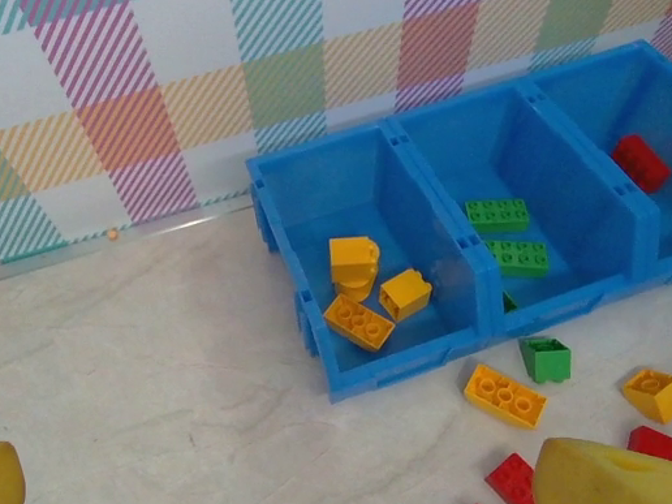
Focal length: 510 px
Input: If this photo were turned upside down, would the green two-by-four studded plastic brick located at (521,259) show up to the right or left of the yellow brick located at (405,293)?
Output: left
Input: Which side of the small green brick located at (547,358), left or right in the image, would need padding to protect it from a sideways knock against the yellow brick located at (405,293)?
Output: left
